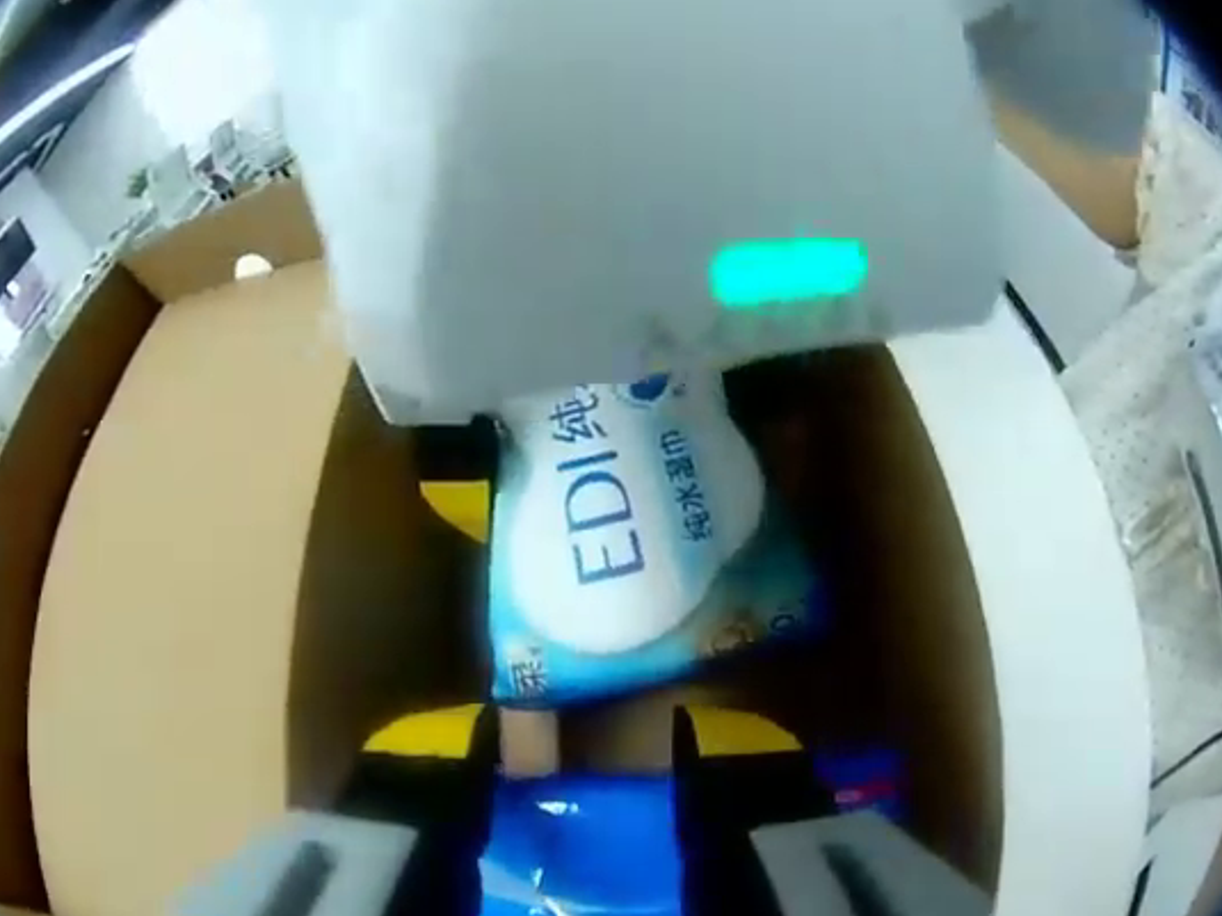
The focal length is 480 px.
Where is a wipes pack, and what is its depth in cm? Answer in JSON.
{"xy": [647, 556], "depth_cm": 11.9}
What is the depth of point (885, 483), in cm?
11.1
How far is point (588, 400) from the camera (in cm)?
13.1
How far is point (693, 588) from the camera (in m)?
0.118
